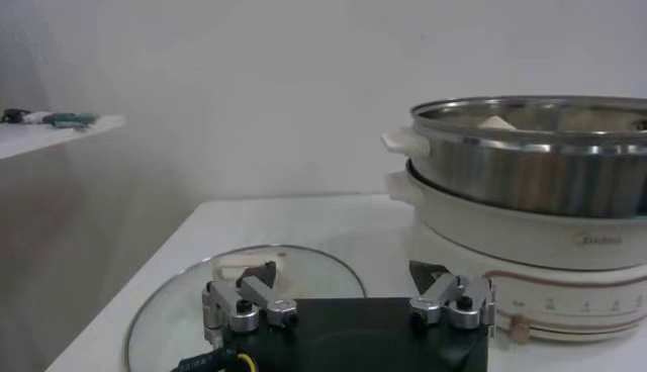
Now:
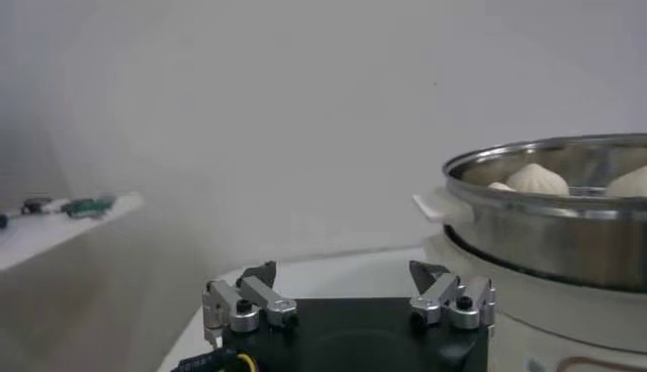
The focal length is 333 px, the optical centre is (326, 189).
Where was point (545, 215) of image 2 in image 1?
[485, 147]
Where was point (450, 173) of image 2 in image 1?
[417, 114]
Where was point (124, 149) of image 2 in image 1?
[107, 70]
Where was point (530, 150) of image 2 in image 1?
[493, 105]
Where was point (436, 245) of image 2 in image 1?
[398, 181]
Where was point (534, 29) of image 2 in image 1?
out of view
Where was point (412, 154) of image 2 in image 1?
[391, 104]
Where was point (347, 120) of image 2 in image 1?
[331, 64]
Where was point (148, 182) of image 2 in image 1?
[130, 107]
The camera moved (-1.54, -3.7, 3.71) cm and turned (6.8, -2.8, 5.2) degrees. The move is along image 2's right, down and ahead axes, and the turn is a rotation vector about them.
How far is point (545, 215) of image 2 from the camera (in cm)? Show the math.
In image 1: (485, 147)
Lens distortion: small
Corrected for the turn = (485, 147) rotated by (-6.8, 2.8, -5.2) degrees = (501, 171)
Disparity in x = 501 - 545 = -44 px
Pixels from centre = 501 - 326 = 175 px
Depth = (focal length · move right - pixels from centre · move ahead) / disparity = (333 · (-1.54) - 175 · 3.71) / (-44) = (-512.82 - 649.25) / (-44) = -1162.07 / (-44) = 26.4 cm
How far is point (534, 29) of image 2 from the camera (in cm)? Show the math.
In image 1: out of view, so can't triangulate
Depth ≈ 59.6 cm
